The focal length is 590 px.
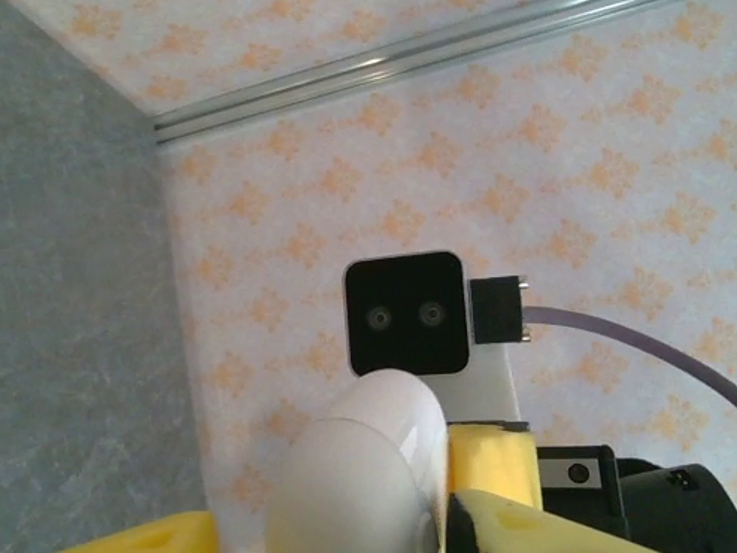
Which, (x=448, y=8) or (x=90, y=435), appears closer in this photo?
(x=90, y=435)

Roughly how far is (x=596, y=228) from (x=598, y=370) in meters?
0.16

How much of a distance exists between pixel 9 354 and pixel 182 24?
0.39 meters

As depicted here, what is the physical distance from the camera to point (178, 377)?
65.5cm

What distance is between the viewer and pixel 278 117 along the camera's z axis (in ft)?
2.53

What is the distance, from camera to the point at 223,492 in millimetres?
708

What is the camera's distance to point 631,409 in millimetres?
655

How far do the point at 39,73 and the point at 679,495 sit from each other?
1.900 feet

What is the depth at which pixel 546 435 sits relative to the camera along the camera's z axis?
0.66 metres

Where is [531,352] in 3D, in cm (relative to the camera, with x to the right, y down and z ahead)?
(18.5, 8.7, 68.1)

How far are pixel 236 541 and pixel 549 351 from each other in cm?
44.0

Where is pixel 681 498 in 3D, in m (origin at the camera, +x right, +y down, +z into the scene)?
(0.117, 0.084, 0.224)

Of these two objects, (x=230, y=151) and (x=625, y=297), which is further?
(x=230, y=151)

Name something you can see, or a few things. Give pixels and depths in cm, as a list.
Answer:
- case [352, 537]: 7.5 cm

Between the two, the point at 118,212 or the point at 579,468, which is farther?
the point at 118,212

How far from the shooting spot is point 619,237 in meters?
0.69

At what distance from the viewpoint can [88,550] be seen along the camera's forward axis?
7.1 cm

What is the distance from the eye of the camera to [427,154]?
735 millimetres
